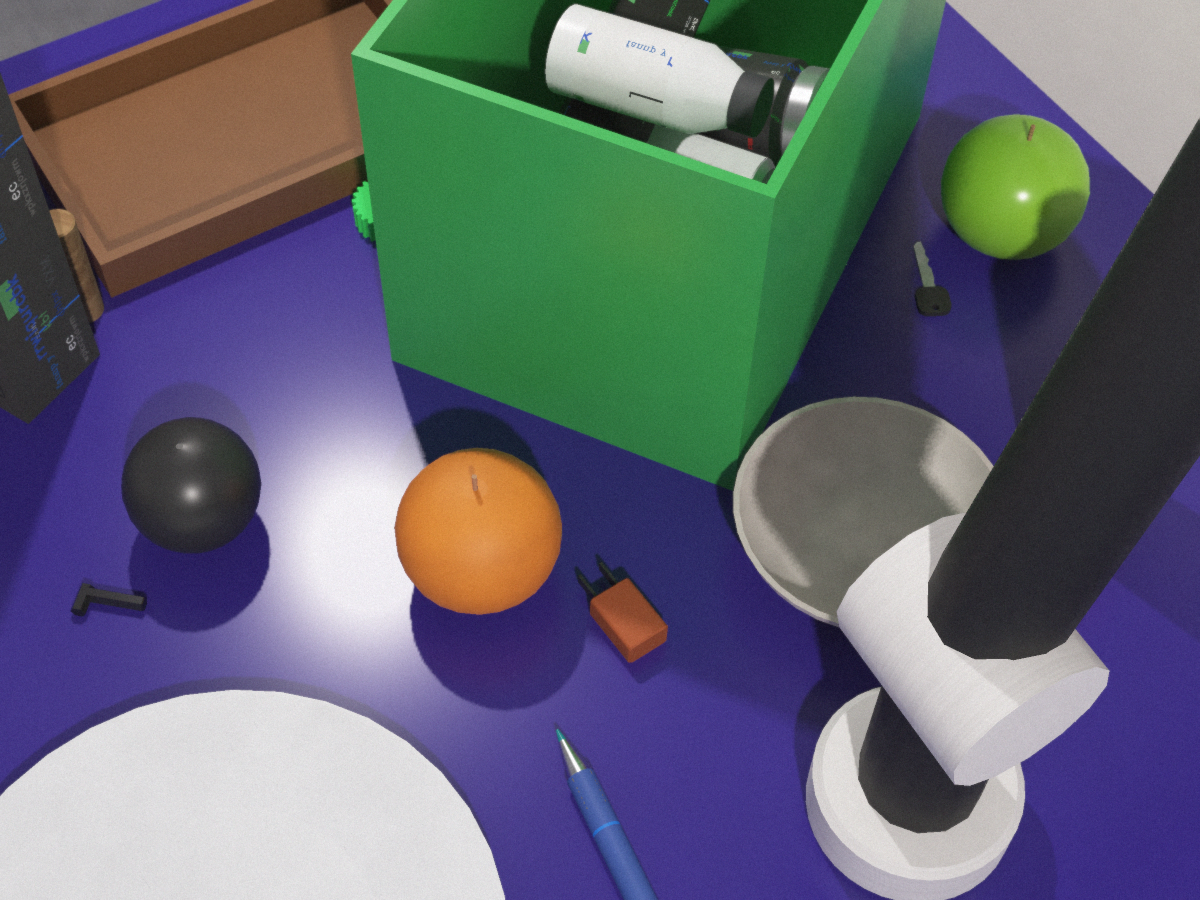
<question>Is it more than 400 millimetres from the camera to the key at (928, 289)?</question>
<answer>yes</answer>
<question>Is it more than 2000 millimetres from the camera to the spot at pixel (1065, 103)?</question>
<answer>no</answer>
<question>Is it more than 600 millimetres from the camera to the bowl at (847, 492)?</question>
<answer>yes</answer>
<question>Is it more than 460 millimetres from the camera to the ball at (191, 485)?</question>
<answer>yes</answer>
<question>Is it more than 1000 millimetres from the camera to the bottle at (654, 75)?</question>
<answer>no</answer>
